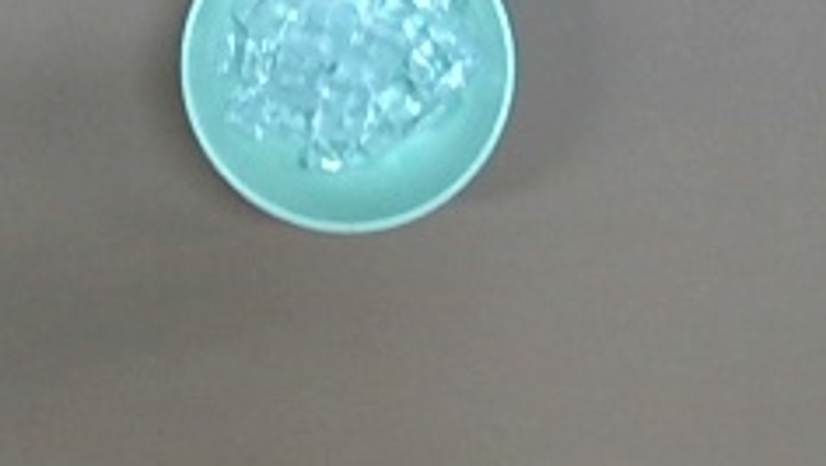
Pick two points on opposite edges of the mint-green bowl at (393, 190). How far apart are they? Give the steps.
Actual span ≈ 13.5 cm
Edges: (183, 68), (512, 68)
Span in the image = 512 - 183 = 329 px
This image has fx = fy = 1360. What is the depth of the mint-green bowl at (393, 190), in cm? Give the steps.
Distance from the camera = focal length · actual span / span in the image = 1360 · 13.5 / 329 = 55.8 cm
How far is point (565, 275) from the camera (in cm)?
61.2
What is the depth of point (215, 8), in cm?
55.8
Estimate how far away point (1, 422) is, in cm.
62.4
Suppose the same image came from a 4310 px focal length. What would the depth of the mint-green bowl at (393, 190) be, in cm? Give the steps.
Distance from the camera = focal length · actual span / span in the image = 4310 · 13.5 / 329 = 176.9 cm
